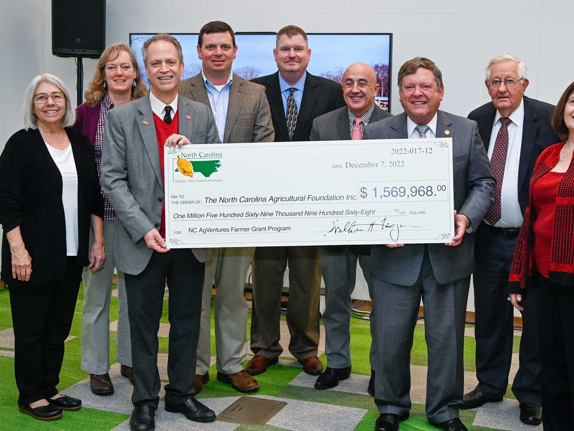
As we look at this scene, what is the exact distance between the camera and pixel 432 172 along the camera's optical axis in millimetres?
2729

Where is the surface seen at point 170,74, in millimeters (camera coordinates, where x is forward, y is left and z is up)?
(2881, 502, 607)

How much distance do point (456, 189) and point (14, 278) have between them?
1963 mm

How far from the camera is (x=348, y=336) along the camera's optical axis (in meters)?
3.65

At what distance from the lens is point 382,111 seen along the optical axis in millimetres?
3494

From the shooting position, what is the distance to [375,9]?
5.07 meters

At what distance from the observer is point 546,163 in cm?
260

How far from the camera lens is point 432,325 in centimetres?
288

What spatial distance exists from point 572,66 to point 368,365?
102 inches

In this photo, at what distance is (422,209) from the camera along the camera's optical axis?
2725 mm

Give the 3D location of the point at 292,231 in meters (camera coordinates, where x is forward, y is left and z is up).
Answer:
(2.83, -0.02, -0.07)

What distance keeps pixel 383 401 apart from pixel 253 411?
646 millimetres

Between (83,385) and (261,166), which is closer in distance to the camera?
(261,166)

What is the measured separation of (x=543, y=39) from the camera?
466cm

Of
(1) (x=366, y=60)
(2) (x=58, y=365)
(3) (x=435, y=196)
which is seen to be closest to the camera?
(3) (x=435, y=196)

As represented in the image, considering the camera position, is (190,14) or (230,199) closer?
(230,199)

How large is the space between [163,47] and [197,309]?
3.82ft

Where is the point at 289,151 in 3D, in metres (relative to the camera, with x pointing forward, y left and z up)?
(2.84, -0.01, 0.27)

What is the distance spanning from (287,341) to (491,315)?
159 cm

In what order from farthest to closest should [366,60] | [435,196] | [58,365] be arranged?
1. [366,60]
2. [58,365]
3. [435,196]

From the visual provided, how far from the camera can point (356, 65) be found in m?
3.34

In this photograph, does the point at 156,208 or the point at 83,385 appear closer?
the point at 156,208

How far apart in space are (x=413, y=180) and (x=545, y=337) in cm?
81
